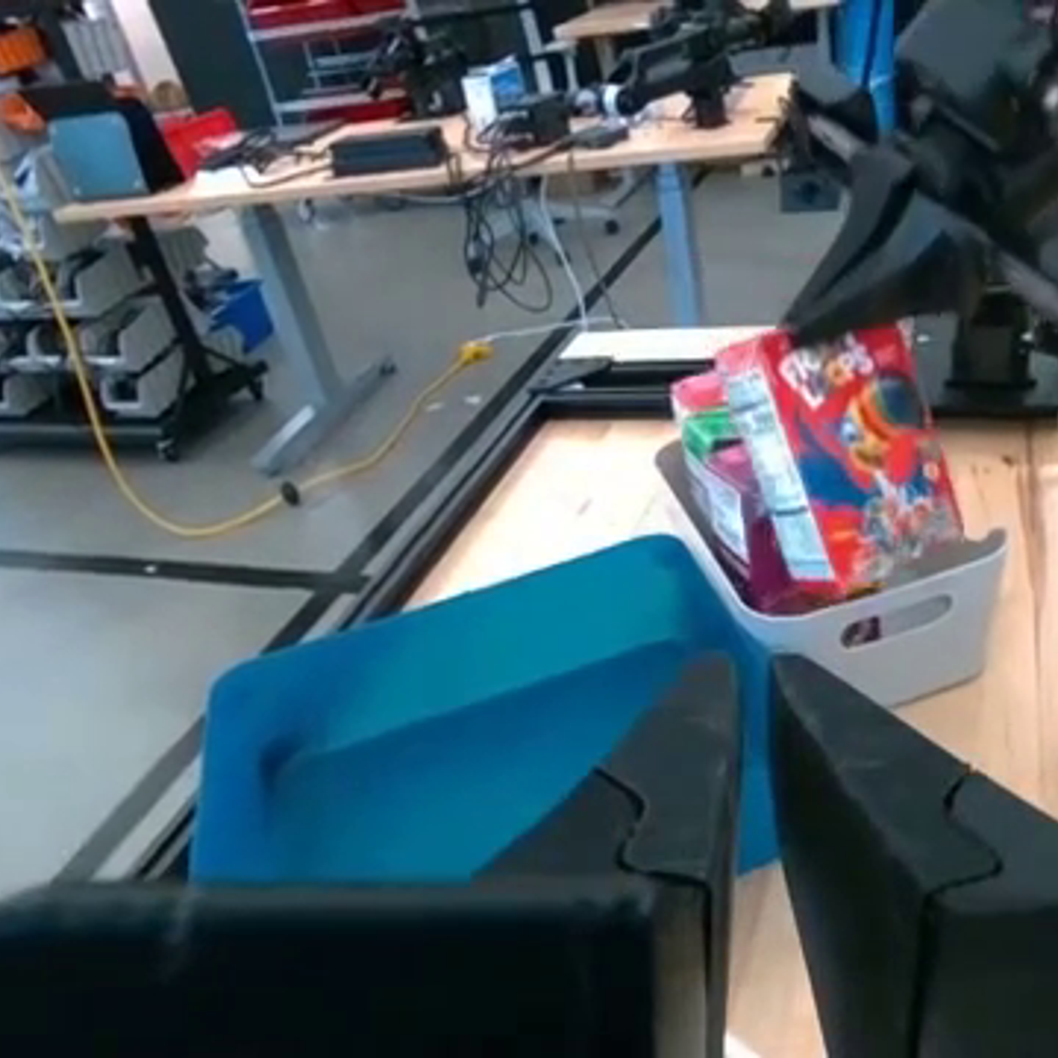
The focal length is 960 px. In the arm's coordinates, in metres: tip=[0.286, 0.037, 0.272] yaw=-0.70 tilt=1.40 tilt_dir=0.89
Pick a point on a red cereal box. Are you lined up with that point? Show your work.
Red cereal box: pixel (830, 412)
Spot straight below the gripper: below the picture
Offset right in the picture ≈ 0.049 m
Offset up in the picture ≈ 0.313 m
Picture right, in the arm's axes = (cos(yaw), sin(yaw)) = (cos(-0.70), sin(-0.70)) = (0.765, -0.644)
Picture up, in the arm's axes = (-sin(yaw), cos(yaw)) = (0.644, 0.765)
Move = offset right · picture right + offset up · picture up = 0.049 · (0.765, -0.644) + 0.313 · (0.644, 0.765) = (0.239, 0.208) m
Goal = tip + move = (0.286, 0.037) + (0.239, 0.208) = (0.525, 0.245) m
Distance to move = √(0.239² + 0.208²) = 0.317 m
Lined up (within 0.02 m)? 0.317 ≥ 0.02, so no
